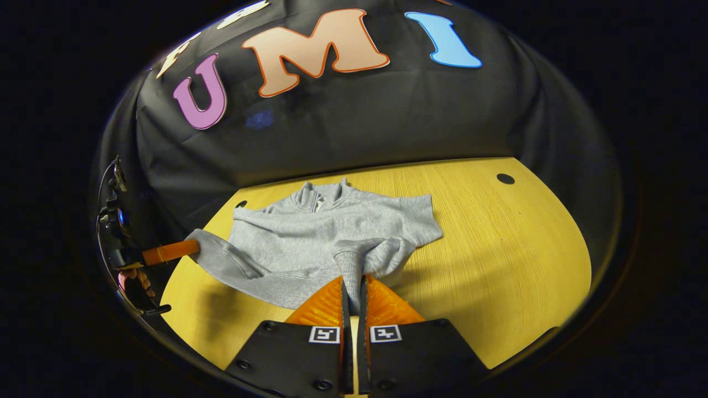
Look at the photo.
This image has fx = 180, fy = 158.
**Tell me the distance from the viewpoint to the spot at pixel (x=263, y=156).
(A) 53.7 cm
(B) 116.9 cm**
A

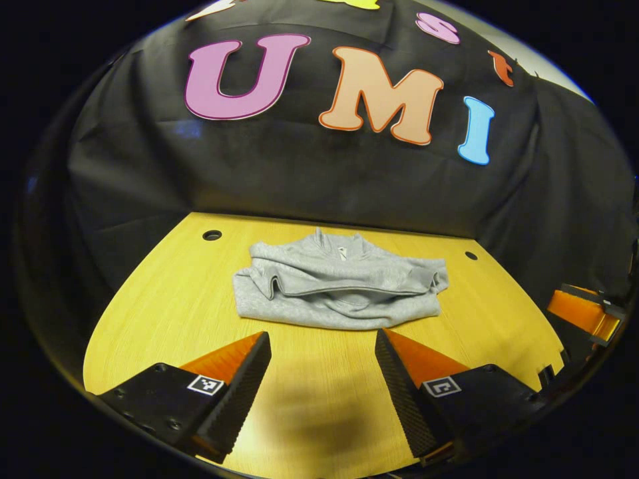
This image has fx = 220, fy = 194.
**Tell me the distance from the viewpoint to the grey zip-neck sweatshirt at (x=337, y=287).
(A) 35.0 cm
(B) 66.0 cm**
A

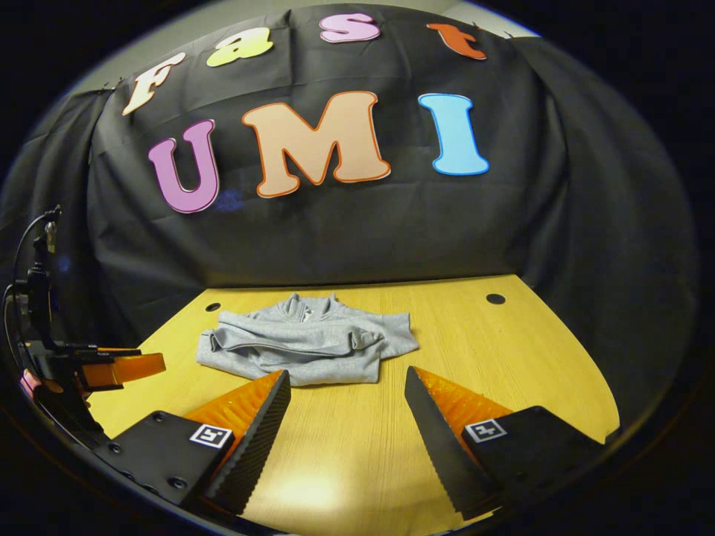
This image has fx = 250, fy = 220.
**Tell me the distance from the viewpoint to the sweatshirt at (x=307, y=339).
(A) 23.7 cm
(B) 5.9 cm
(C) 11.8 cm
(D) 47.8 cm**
D

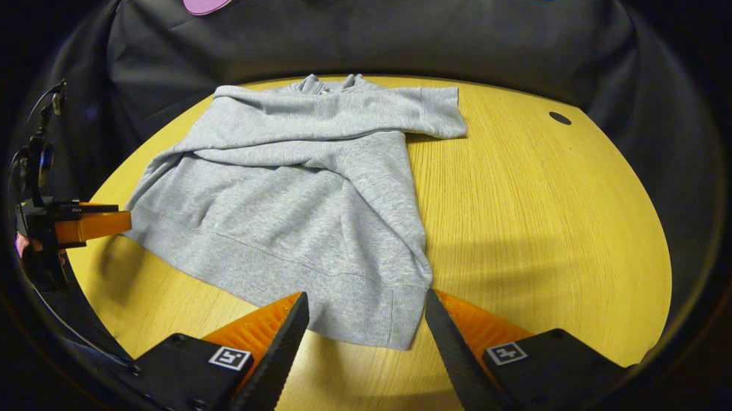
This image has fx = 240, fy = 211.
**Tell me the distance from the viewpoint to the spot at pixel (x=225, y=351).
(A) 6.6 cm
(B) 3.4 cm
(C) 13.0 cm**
A

